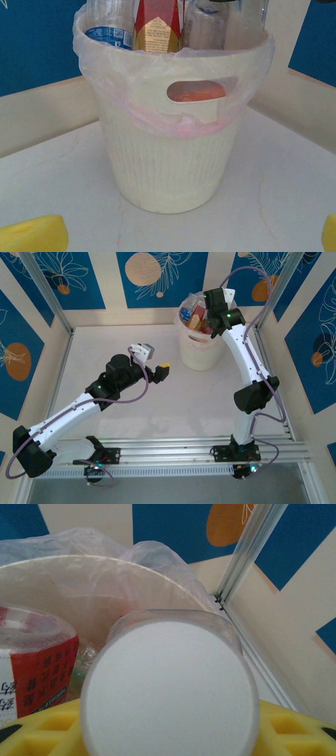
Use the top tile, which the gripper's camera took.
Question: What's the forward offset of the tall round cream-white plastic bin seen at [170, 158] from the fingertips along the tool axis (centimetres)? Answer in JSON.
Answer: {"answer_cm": 24.1}

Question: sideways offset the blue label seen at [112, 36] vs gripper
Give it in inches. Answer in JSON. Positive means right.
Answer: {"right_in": -4.0}

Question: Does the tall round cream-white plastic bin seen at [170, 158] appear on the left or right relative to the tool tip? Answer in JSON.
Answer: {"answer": "left"}

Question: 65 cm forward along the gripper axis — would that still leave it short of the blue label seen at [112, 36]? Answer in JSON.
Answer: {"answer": false}

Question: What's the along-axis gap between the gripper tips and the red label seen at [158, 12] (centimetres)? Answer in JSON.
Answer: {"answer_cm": 27.5}

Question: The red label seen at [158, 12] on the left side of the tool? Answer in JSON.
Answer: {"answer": true}

